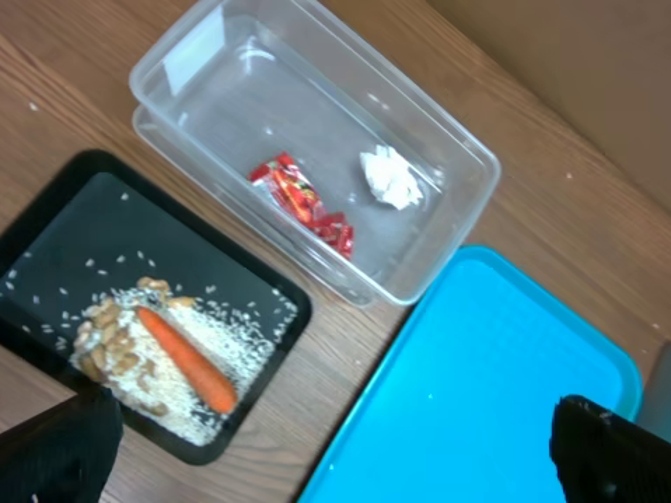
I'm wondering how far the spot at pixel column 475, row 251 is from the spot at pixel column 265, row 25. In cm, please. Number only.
34.7

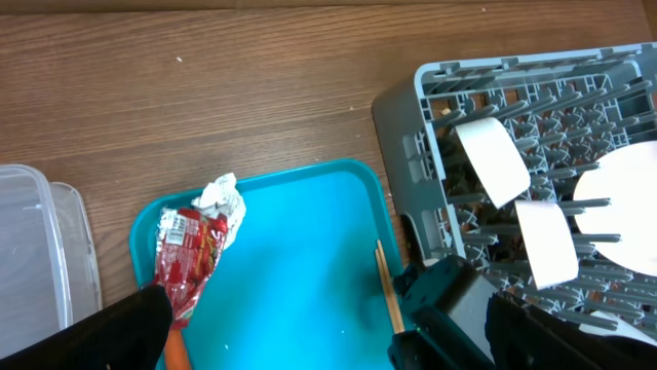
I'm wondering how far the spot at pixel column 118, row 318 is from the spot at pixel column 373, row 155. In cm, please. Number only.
41.8

